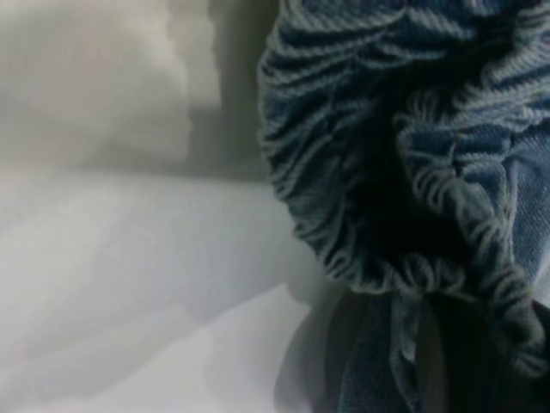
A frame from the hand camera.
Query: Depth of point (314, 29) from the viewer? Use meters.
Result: Roughly 0.090 meters
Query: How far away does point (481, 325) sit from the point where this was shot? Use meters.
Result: Roughly 0.109 meters
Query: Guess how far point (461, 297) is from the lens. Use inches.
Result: Roughly 4.4 inches
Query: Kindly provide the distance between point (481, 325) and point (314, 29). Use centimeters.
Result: Roughly 6.8 centimeters
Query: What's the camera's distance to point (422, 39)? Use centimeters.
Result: Roughly 9.9 centimeters
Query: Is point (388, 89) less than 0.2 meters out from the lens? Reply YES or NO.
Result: YES
